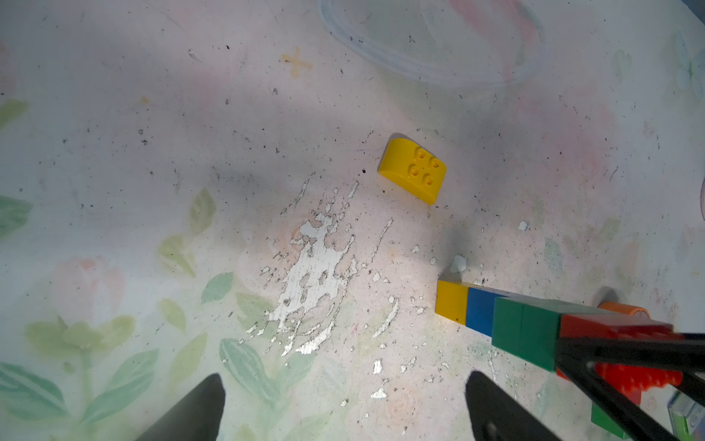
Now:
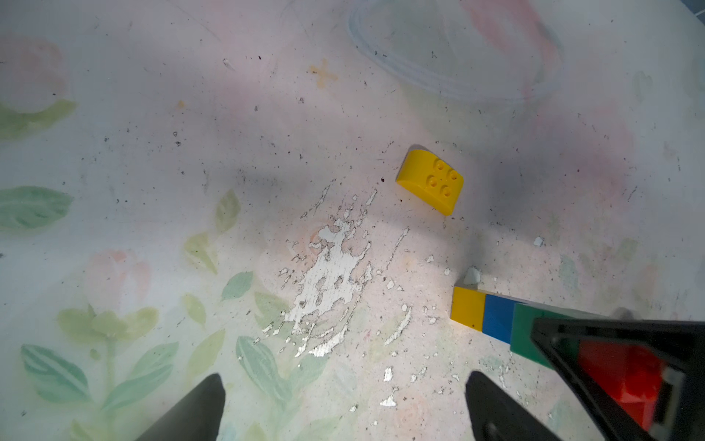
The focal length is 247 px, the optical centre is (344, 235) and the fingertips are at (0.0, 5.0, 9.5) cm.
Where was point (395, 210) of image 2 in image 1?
[378, 202]
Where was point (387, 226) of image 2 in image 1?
[370, 219]
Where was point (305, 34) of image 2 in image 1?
[275, 21]
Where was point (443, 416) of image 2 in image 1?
[434, 404]
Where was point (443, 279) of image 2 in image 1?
[429, 269]
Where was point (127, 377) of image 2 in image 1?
[106, 388]
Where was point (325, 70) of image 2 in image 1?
[298, 58]
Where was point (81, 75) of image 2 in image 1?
[31, 72]
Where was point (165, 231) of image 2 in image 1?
[136, 235]
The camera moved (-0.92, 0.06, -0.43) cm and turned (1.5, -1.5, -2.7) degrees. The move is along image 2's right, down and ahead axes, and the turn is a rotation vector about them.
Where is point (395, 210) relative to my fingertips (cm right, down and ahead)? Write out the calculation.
Match in image 1: (378, 202)
Lens distortion: small
Corrected for the turn = (378, 202) rotated by (-1.5, 1.5, 2.7) degrees = (386, 210)
Parallax in x = 386 - 395 = -9 px, too small to triangulate
Estimated depth ≈ 22.9 cm
Right of the camera ≈ 4.7 cm
Down from the camera ≈ -2.1 cm
From the fingertips = (right, down, depth) - fingertips = (4.7, -2.1, 22.9) - (0.0, 5.0, 9.5) = (4.7, -7.1, 13.4) cm
Is that point where the fingertips would close? no
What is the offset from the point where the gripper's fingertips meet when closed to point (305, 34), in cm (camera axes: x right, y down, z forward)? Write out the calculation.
Match in image 1: (275, 21)
Lens distortion: small, but non-square pixels can throw off triangulation
Estimated depth ≈ 20.5 cm
Right of the camera ≈ -3.2 cm
Down from the camera ≈ -15.6 cm
From the fingertips = (right, down, depth) - fingertips = (-3.2, -15.6, 20.5) - (0.0, 5.0, 9.5) = (-3.2, -20.6, 11.0) cm
Is that point where the fingertips would close? no
